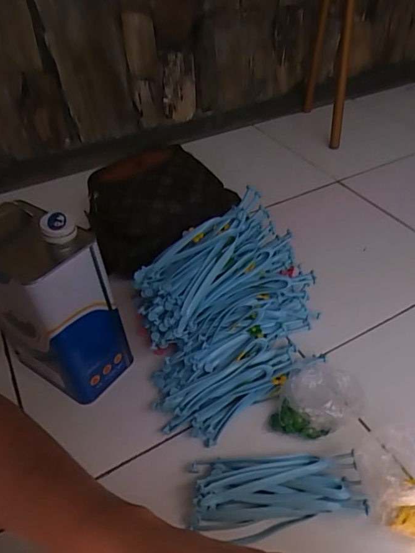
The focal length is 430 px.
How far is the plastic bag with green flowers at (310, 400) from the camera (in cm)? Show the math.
Edge pixels: (269, 415), (362, 415)
True size ≈ 12.6 cm
Apparent size = 362 - 269 = 93 px
Depth = focal length × true size / apparent size = 430 × 12.6 / 93 = 58.3 cm
